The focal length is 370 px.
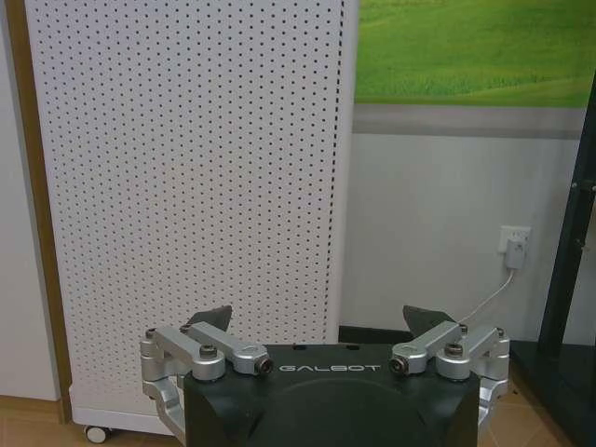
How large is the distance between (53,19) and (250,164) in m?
0.404

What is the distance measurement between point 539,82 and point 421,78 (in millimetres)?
320

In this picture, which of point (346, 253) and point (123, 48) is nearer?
point (123, 48)

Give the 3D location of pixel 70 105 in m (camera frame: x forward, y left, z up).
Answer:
(0.637, 0.401, 0.215)

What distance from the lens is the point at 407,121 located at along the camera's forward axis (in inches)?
42.06

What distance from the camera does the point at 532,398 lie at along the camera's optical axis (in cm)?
101.0

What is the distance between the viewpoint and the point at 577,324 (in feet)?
3.749

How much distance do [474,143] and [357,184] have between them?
0.357 meters

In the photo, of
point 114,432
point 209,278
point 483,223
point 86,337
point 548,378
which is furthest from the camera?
point 483,223

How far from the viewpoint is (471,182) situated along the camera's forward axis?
108.7 centimetres

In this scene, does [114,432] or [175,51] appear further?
[114,432]

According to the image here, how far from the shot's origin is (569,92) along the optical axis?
1000mm

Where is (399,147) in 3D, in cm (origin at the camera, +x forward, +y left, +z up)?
(108.9, -29.8, 24.0)

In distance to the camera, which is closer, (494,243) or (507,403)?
(507,403)

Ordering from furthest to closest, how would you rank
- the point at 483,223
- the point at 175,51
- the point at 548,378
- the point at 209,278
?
the point at 483,223 > the point at 548,378 > the point at 209,278 > the point at 175,51

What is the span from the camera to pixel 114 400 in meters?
0.778

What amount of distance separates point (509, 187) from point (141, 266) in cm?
102.1

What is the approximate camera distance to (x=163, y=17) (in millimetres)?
584

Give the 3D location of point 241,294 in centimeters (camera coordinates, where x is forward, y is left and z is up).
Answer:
(67.9, 10.6, -12.4)

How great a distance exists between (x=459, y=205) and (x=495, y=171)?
0.455ft

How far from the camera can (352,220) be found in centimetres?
114.5

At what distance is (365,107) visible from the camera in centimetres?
107.2

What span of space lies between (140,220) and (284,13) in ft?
1.413
